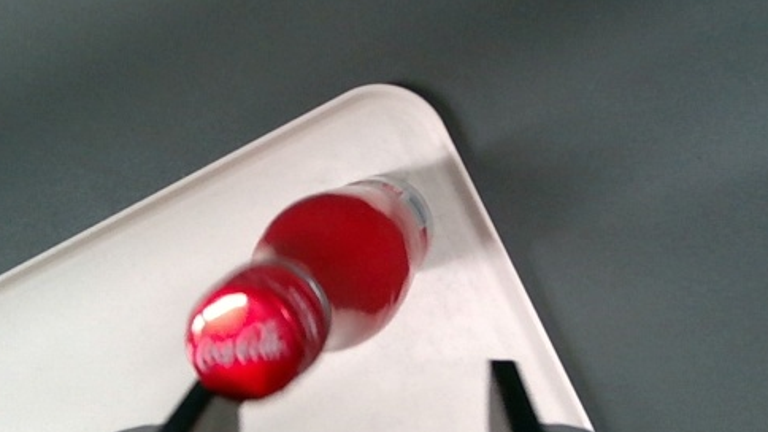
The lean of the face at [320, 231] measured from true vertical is 21°.
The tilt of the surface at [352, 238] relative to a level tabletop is 66°.
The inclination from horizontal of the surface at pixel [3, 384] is 0°.
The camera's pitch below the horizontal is 79°.
